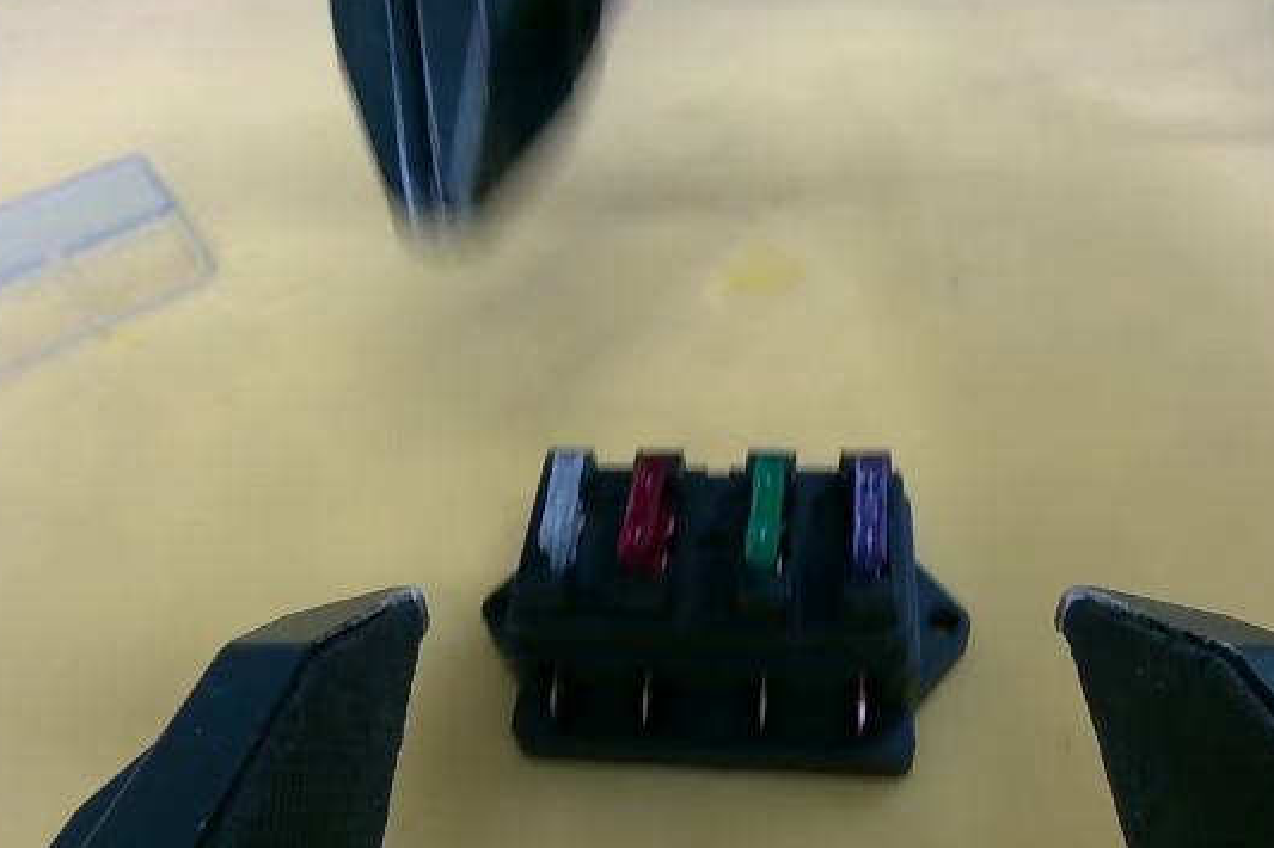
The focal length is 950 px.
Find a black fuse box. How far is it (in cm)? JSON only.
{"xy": [682, 650], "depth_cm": 13.9}
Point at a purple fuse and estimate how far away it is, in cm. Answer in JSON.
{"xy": [873, 466], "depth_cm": 14.1}
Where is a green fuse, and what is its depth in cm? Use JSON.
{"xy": [766, 509], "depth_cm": 13.7}
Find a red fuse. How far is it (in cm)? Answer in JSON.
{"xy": [648, 507], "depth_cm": 14.1}
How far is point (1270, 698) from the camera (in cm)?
6.9
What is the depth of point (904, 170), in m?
0.240
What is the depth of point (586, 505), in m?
0.148
